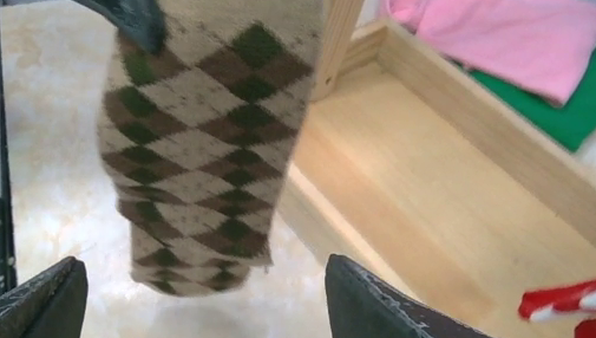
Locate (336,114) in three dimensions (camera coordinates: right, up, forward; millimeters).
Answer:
(38, 57, 552)

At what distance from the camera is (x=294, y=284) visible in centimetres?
42.6

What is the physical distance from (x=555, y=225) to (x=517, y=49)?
0.21 meters

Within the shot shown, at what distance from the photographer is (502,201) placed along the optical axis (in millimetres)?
515

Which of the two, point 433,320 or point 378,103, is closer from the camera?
point 433,320

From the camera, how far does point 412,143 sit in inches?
21.40

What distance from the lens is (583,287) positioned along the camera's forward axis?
21.4 cm

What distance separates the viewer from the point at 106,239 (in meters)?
0.42

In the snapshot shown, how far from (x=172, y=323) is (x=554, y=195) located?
0.37 metres

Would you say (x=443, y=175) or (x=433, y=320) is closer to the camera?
(x=433, y=320)

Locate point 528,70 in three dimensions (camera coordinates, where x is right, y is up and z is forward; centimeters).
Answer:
(24.4, 10.5, 59.9)

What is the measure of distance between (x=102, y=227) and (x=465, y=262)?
31.8cm

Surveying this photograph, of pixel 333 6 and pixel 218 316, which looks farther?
pixel 333 6

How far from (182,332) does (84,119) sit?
0.25 meters

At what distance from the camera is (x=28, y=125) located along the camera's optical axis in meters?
0.48

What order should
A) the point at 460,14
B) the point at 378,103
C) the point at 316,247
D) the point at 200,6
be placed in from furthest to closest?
the point at 460,14
the point at 378,103
the point at 316,247
the point at 200,6

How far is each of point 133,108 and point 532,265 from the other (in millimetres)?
417

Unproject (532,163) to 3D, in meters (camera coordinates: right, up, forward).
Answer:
(0.217, 0.004, 0.517)

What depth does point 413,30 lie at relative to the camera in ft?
2.08

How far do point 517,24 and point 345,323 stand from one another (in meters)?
0.59

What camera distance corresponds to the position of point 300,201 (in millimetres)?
432

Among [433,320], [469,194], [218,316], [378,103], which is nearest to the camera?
[433,320]

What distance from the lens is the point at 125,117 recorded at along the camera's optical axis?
16.2 centimetres
